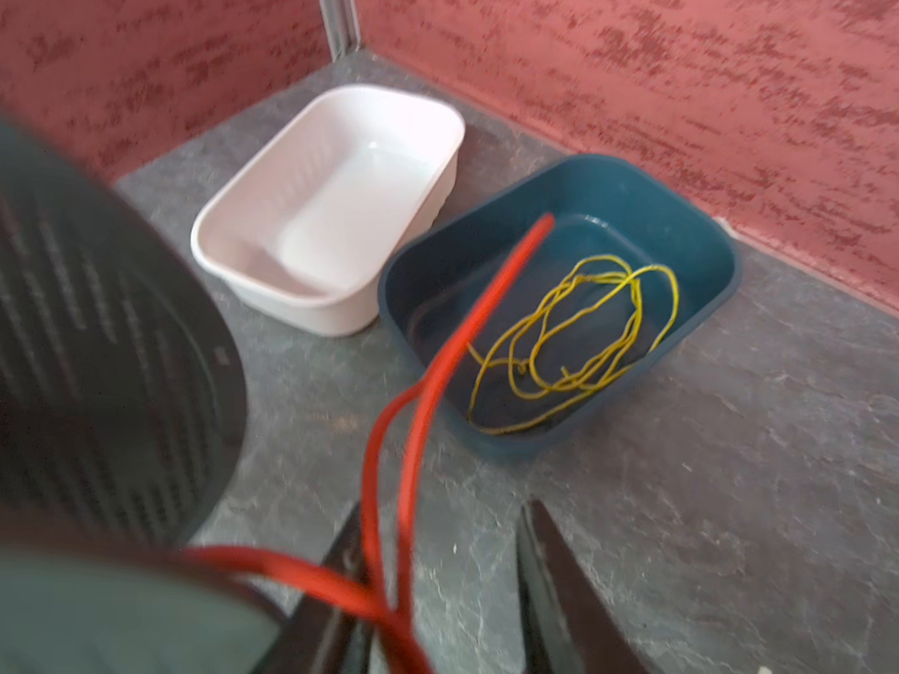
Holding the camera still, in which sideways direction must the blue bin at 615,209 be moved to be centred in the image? left
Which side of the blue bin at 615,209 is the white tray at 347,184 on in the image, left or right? left
